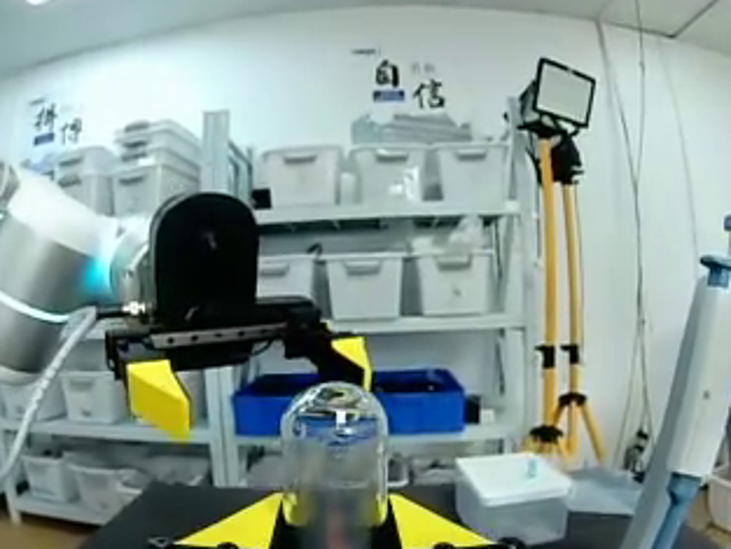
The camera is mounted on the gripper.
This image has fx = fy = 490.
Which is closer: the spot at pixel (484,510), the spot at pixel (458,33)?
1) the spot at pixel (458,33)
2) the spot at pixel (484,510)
2
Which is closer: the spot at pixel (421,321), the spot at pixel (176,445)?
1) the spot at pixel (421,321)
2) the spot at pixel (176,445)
1
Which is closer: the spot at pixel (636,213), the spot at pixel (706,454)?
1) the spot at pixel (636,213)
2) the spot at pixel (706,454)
2
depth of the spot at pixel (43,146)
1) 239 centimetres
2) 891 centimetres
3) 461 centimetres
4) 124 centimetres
1
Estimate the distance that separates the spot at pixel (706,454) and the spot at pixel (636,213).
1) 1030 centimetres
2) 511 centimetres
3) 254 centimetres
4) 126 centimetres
3
